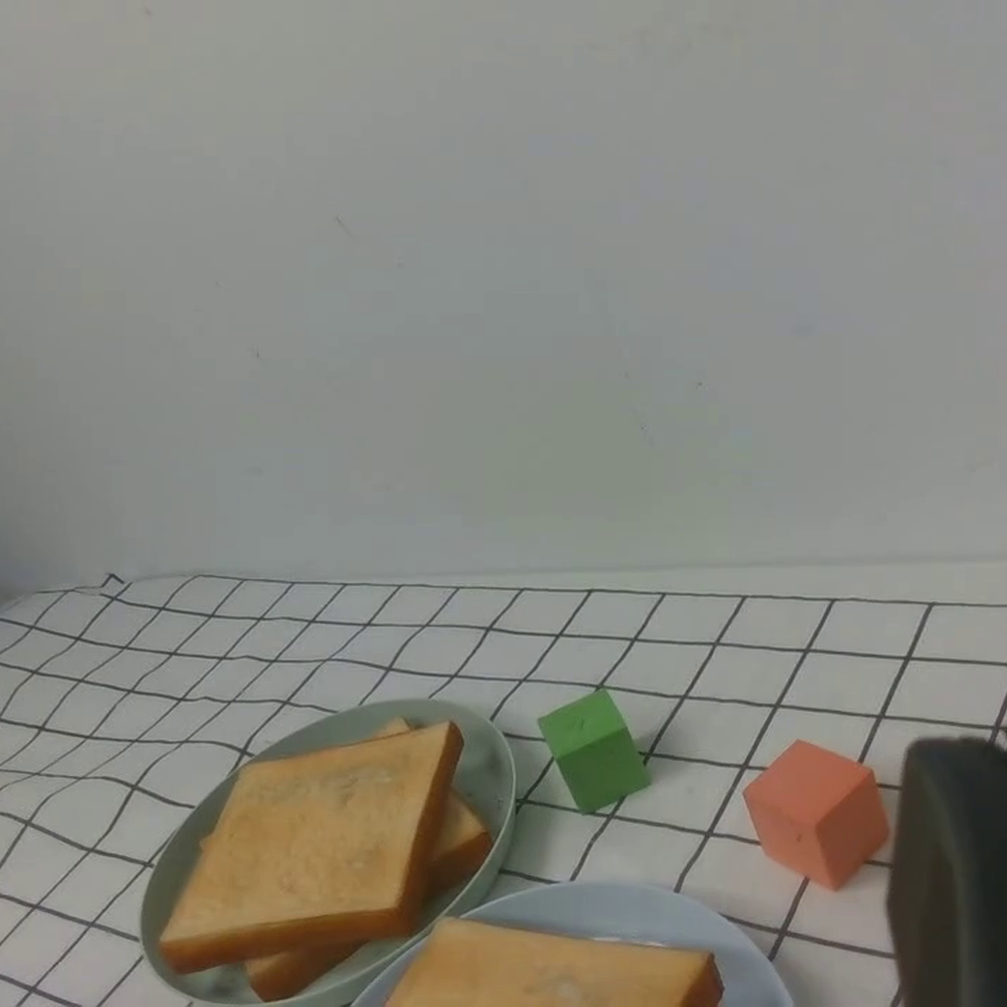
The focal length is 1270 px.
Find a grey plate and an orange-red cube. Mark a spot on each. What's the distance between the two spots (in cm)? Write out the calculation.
Grey plate: at (483, 771), depth ≈ 61.3 cm
Orange-red cube: at (813, 795), depth ≈ 48.0 cm
Gap in the image plane ≈ 12.6 cm
Depth gap = 61.3 - 48.0 = 13.3 cm
Total distance = sqrt(gap in the image plane^2 + depth gap^2) = sqrt(12.6^2 + 13.3^2) = 18.3 cm
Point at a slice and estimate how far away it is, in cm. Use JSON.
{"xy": [483, 967], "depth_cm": 46.1}
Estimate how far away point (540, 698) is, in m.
0.654
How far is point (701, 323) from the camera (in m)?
0.612
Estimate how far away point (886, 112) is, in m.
0.516
